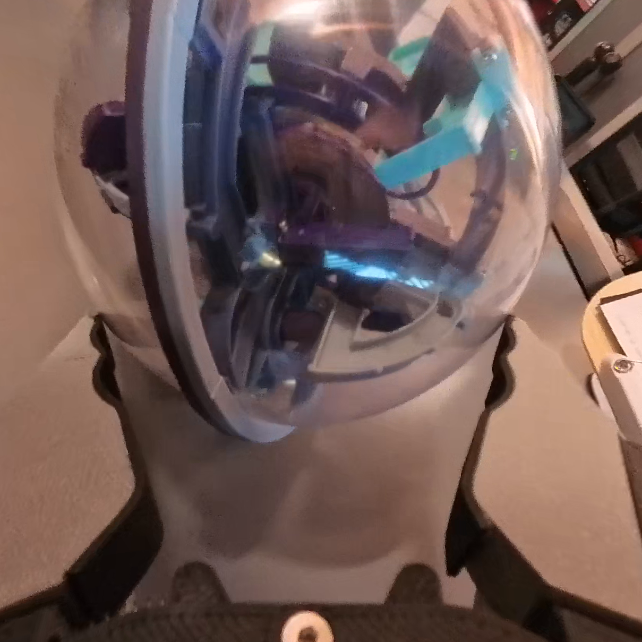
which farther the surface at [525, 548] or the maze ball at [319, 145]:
the maze ball at [319, 145]
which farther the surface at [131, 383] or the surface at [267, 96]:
the surface at [131, 383]
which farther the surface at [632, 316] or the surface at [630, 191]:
the surface at [630, 191]
